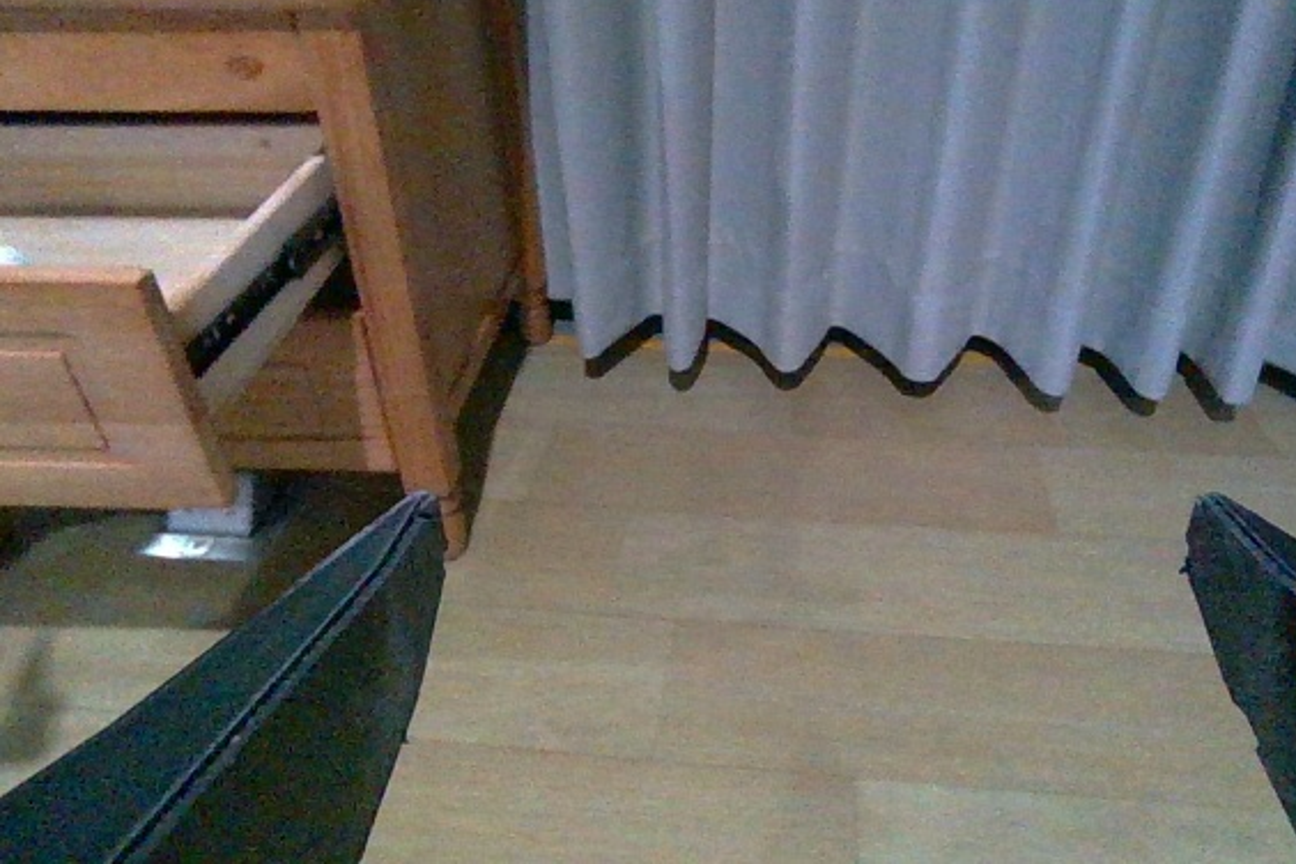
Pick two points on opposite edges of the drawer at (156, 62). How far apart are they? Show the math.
Real size ≈ 4.6 cm
Edges: (156, 33), (156, 111)
Apparent size = 111 − 33 = 78 px
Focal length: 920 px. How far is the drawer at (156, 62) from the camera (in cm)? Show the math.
Distance from the camera = focal length × real size ÷ apparent size = 920 × 4.6 ÷ 78 = 54.3 cm
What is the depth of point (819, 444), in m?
0.980
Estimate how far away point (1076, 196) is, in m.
0.863
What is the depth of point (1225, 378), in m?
0.952
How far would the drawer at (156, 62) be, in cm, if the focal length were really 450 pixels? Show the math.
Distance from the camera = focal length × real size ÷ apparent size = 450 × 4.6 ÷ 78 = 26.5 cm
